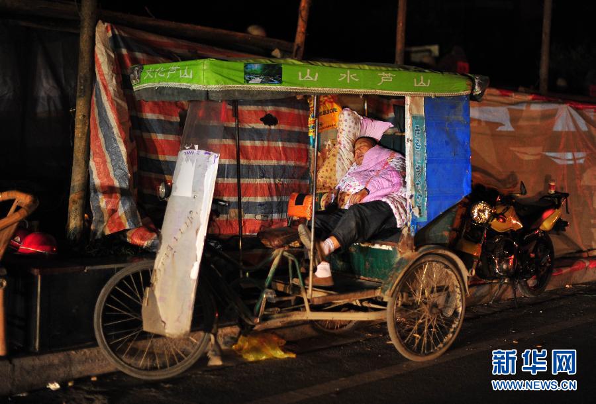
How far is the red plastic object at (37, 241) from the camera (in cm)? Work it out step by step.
Endpoints: (18, 243), (57, 244)
Real span ≈ 31.6 cm
Span in the image = √((57 − 18)² + (244 − 243)²) = 39 px
Focal length ≈ 630 px
Distance from the camera = focal length × real span ÷ span in the image = 630 × 31.6 ÷ 39 = 510.5 cm
